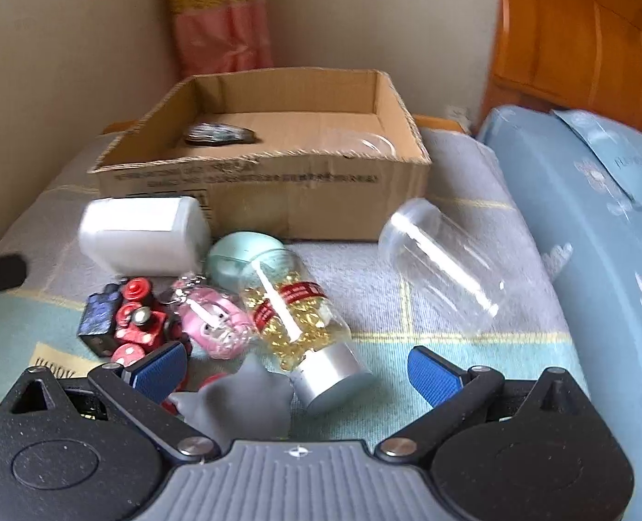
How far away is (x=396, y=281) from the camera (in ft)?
0.813

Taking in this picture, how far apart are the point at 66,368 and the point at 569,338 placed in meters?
0.372

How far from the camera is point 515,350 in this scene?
20.7cm

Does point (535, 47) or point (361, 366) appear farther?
point (535, 47)

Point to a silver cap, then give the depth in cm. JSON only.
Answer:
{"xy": [331, 377], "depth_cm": 15.5}

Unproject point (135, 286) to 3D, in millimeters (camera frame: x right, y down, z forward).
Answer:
(-122, 17, 203)

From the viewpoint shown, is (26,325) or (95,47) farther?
(95,47)

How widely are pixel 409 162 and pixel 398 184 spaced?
0.061 feet

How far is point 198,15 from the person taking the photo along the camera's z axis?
62.0 cm

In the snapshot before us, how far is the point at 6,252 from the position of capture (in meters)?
0.255

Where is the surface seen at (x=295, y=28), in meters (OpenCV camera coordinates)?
(-0.067, -0.742, 0.921)

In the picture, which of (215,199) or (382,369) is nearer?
(382,369)

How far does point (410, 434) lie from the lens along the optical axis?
0.201 ft

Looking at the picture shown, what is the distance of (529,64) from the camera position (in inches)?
29.66

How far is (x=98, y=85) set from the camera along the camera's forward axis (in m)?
0.485

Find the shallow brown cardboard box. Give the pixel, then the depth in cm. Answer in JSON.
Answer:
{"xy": [264, 190], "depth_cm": 23.2}

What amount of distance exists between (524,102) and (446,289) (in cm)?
95.5

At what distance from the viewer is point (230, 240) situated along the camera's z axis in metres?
0.242

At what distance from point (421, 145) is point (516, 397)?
19.6 cm
